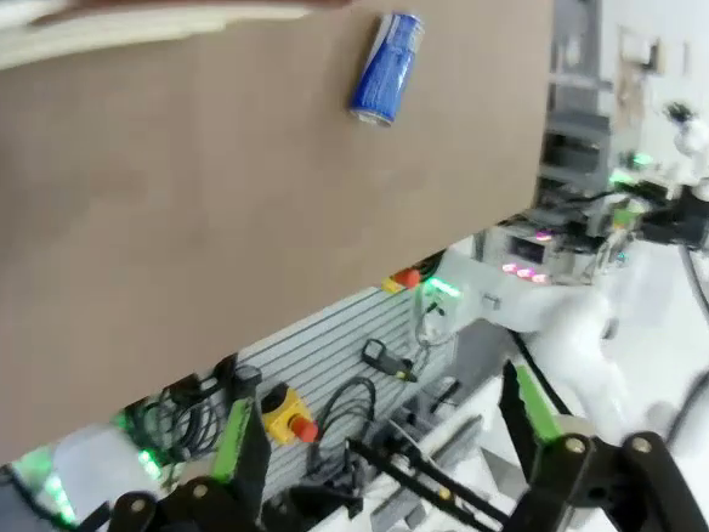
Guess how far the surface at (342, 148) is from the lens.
about 50.9 cm

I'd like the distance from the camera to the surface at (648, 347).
about 320.1 cm

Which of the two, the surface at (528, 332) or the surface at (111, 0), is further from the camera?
the surface at (528, 332)

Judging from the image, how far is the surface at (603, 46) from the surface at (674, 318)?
about 246.6 cm

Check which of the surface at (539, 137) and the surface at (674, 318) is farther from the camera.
the surface at (674, 318)

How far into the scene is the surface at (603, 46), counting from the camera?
about 317.4 cm

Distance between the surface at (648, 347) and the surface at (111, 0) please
about 414.1 cm

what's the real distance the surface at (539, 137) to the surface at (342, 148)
about 60.4 cm

